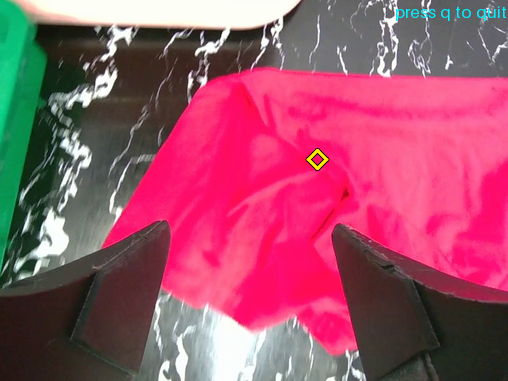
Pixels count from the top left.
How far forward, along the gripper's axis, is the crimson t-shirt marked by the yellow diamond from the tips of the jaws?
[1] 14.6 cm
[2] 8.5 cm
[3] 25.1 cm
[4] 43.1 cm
[1]
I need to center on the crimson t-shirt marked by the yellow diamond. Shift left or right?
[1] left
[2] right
[2]
